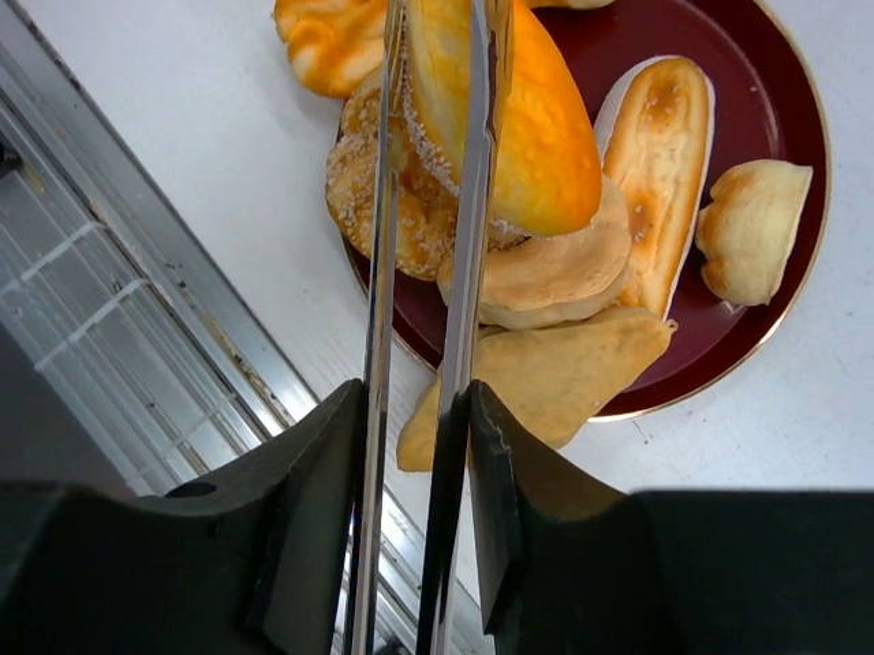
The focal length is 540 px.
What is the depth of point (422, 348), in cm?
33.3
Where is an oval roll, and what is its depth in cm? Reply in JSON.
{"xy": [664, 150], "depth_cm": 30.1}
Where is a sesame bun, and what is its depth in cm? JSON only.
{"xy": [359, 191], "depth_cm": 26.5}
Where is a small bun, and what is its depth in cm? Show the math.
Position in the image: (751, 225)
Endpoints: (727, 301), (765, 160)
Apparent size = √((765 - 727)² + (301 - 160)²) = 146 px
Actual size ≈ 7.9 cm
Depth = focal length × actual size / apparent size = 540 × 7.9 / 146 = 29.2 cm
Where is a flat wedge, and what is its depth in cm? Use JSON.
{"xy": [567, 384], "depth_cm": 27.5}
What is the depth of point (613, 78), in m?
0.345
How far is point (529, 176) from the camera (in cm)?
18.9
